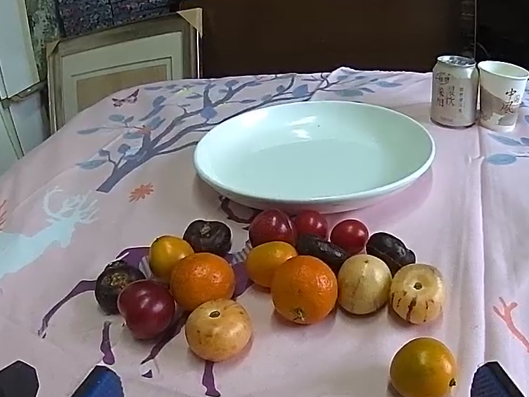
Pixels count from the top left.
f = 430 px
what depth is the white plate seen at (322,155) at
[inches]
I'd say 19.3 in.
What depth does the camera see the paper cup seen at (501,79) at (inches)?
Its depth is about 18.9 in.
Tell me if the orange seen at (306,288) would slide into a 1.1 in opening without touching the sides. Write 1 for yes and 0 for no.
0
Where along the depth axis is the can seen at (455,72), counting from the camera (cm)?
Its depth is about 50.7 cm.
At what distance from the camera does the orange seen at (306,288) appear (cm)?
The orange seen at (306,288) sits about 27.6 cm away.
